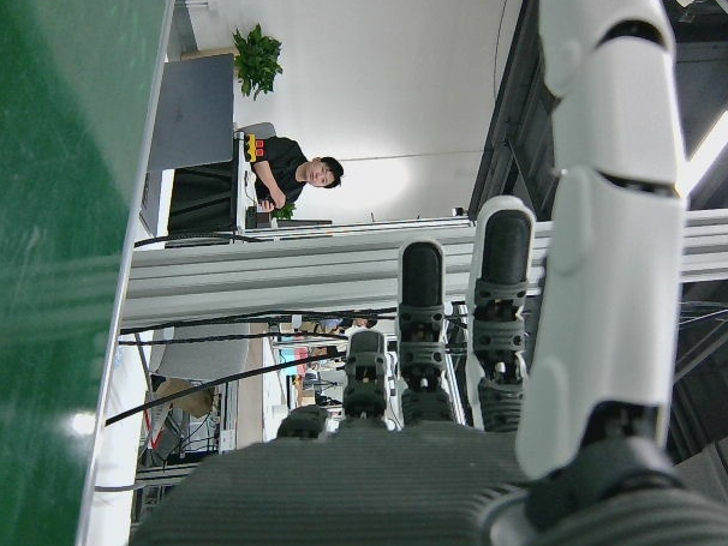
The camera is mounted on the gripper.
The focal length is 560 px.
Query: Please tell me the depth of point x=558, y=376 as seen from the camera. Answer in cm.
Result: 7.5 centimeters
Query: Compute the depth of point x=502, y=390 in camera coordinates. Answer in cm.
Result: 19.5 centimeters
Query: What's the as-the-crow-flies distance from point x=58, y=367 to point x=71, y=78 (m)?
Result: 0.127 meters
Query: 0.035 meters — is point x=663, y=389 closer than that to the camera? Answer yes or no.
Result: No
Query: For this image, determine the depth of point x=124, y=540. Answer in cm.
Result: 97.6 centimeters
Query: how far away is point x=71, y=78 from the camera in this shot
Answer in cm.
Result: 24.6 centimeters
